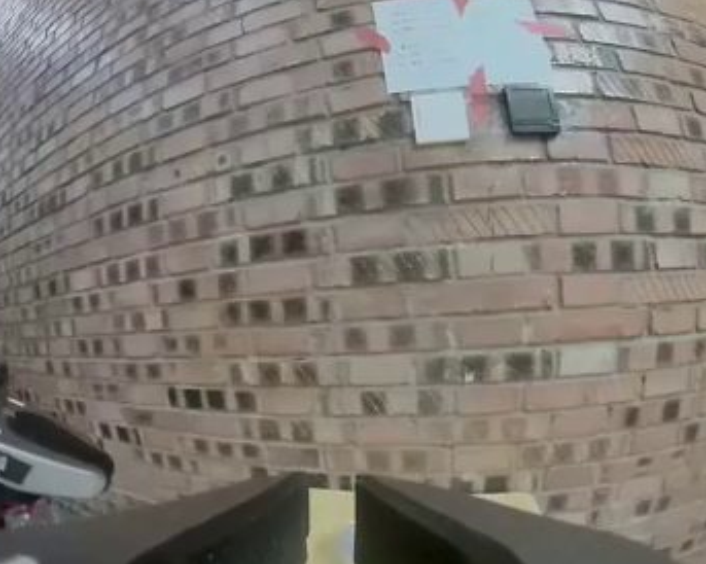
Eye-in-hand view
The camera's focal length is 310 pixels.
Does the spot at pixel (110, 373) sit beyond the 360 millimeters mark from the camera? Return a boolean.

True

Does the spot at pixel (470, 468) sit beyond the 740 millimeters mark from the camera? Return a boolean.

False

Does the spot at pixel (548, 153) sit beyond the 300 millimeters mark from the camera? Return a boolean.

True

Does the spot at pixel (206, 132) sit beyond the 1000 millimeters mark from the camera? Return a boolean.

False

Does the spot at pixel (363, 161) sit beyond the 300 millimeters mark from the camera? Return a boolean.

True

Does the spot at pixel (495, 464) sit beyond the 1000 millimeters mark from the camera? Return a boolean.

False

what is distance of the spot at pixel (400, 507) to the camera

77 millimeters.

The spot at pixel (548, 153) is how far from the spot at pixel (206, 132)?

629 millimeters.

